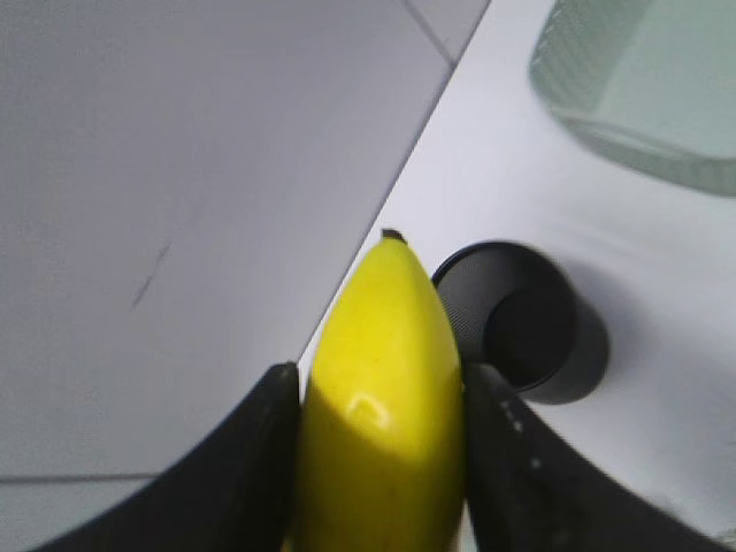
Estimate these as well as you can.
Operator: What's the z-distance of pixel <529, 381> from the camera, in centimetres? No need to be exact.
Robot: The range from the camera to pixel <529, 381> is 36 cm.
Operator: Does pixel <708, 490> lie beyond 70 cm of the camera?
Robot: No
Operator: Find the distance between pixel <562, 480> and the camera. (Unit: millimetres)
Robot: The distance from the camera to pixel <562, 480> is 77 mm.
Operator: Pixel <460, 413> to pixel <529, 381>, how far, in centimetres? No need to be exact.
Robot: A string stretched from pixel <460, 413> to pixel <529, 381> would measure 27 cm.
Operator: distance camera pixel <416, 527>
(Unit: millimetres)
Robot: The range from the camera to pixel <416, 527> is 91 mm.
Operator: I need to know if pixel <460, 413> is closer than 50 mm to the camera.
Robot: No
